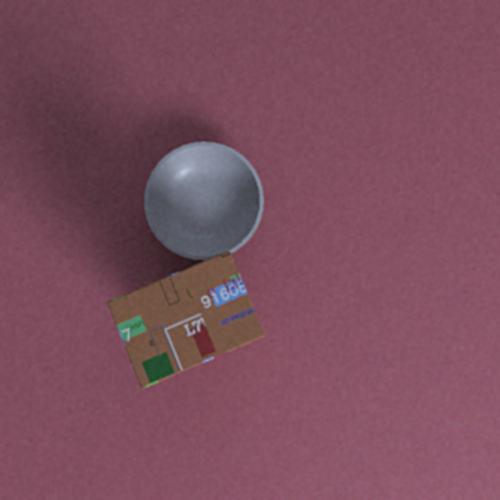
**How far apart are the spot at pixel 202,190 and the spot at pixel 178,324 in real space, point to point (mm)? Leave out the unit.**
165

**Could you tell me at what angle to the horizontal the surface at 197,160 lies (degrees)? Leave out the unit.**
48

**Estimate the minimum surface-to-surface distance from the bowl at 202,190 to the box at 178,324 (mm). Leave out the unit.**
5

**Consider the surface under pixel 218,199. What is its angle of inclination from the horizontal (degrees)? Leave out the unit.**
0

